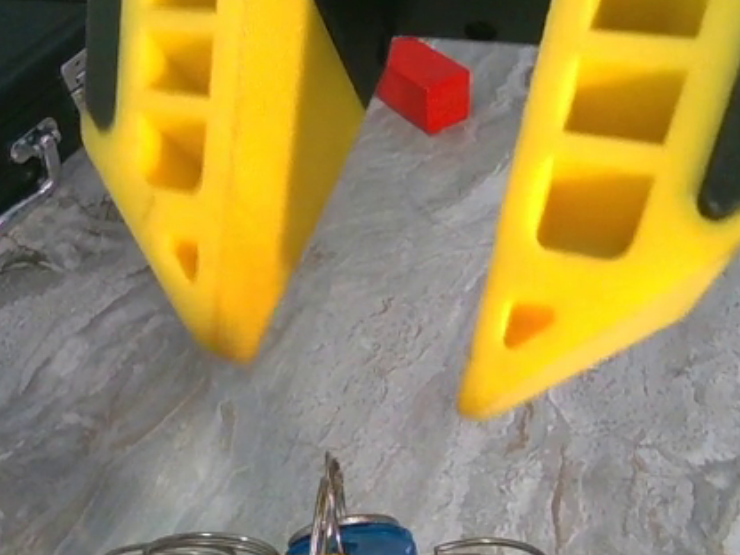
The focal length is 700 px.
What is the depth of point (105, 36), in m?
0.097
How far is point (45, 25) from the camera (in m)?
0.417
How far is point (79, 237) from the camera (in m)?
0.387
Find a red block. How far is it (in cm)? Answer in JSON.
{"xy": [424, 86], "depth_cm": 38.2}
